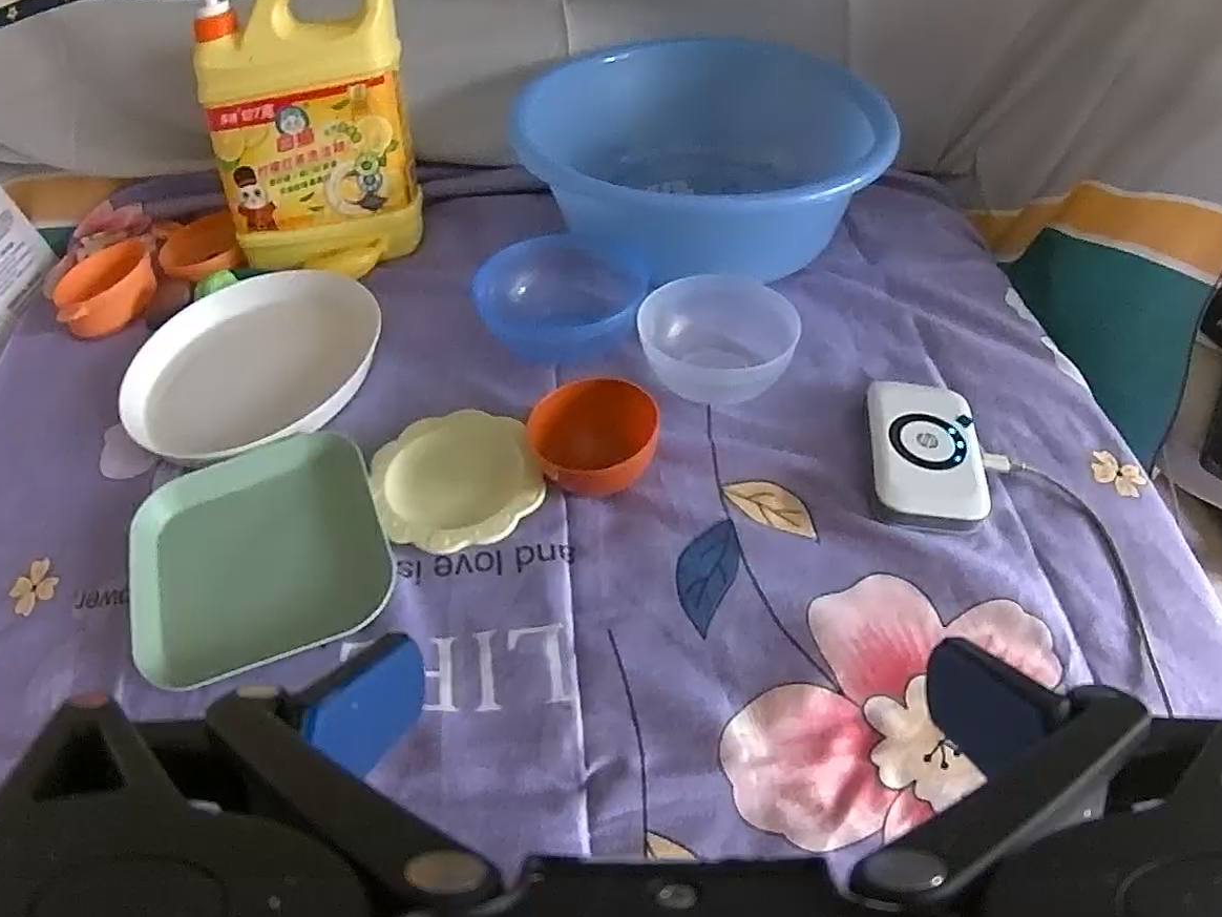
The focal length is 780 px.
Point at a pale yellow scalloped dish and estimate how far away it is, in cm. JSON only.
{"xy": [460, 478], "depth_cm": 39.9}
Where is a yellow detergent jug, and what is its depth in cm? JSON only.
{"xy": [302, 104], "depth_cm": 45.0}
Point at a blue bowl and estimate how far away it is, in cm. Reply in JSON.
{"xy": [693, 155], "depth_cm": 63.5}
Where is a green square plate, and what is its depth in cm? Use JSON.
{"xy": [261, 555], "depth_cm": 35.9}
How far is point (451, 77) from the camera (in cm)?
58.9
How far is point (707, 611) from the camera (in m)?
0.345
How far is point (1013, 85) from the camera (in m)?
0.585
